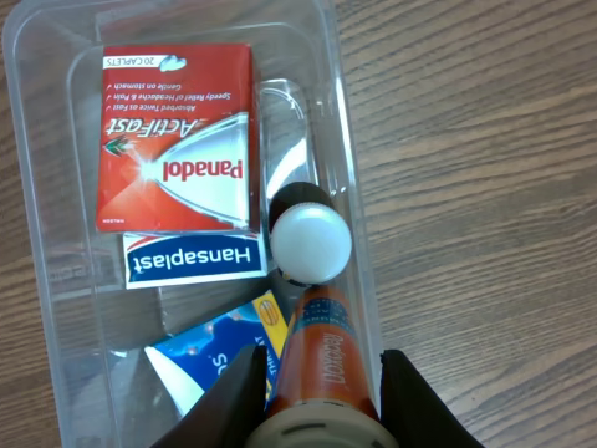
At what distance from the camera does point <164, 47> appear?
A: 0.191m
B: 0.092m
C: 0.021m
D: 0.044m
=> A
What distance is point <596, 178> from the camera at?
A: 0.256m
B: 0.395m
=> A
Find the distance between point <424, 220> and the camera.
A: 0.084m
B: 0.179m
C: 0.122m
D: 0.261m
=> D
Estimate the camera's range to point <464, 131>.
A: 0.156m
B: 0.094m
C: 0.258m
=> C
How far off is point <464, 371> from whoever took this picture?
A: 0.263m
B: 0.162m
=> A
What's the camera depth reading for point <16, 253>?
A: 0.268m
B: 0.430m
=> A
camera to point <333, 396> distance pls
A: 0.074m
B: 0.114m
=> A
